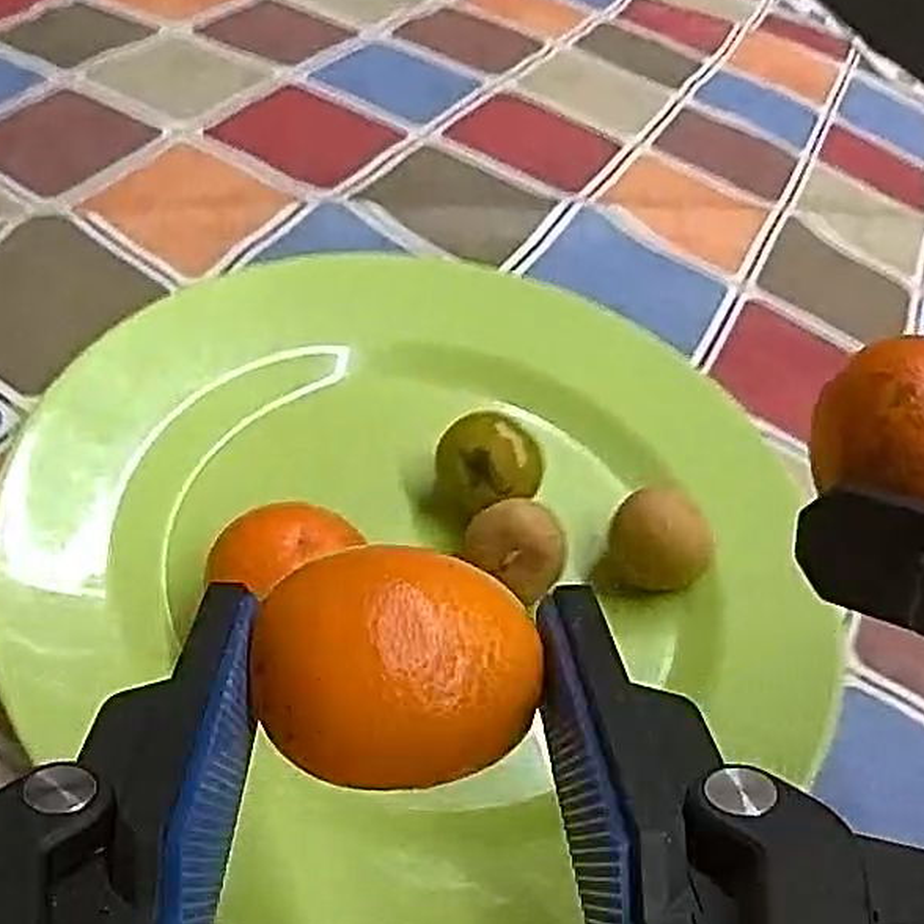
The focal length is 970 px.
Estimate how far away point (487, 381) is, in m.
0.296
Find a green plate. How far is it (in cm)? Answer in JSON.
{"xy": [316, 379], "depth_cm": 28.6}
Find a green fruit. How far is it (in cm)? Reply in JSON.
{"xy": [491, 458], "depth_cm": 24.5}
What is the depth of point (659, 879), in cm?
6.9
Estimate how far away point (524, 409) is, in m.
0.293
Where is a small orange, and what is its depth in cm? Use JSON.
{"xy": [395, 662], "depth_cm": 10.1}
